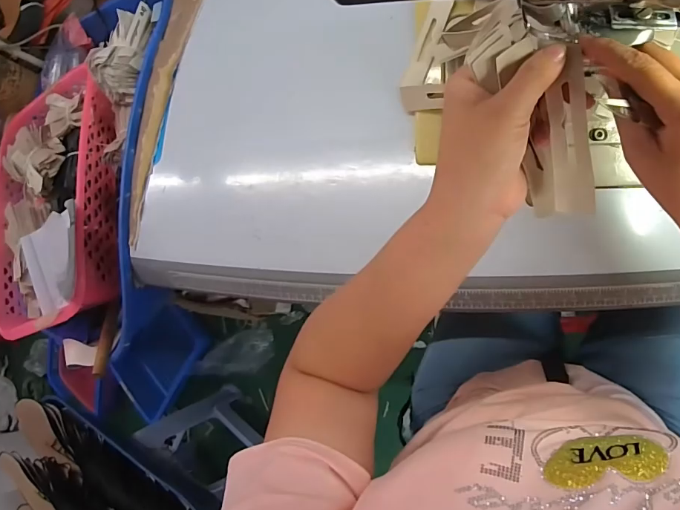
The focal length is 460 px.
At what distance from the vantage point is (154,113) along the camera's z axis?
23.15 inches

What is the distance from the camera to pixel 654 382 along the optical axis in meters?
0.418

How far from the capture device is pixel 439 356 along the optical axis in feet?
1.894

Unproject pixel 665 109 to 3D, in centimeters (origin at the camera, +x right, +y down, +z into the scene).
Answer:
(15.5, -6.8, 17.1)

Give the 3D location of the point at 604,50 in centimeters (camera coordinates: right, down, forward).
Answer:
(13.5, -10.6, 19.0)

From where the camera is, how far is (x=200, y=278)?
0.555m

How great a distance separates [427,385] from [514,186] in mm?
395

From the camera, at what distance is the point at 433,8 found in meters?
0.409

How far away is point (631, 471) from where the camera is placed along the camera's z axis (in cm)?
21.3

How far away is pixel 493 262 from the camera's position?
0.394m

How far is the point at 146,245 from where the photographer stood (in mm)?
582

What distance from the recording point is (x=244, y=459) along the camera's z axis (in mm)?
304

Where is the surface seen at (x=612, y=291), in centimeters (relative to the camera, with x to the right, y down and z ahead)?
(24.6, 4.1, 36.7)
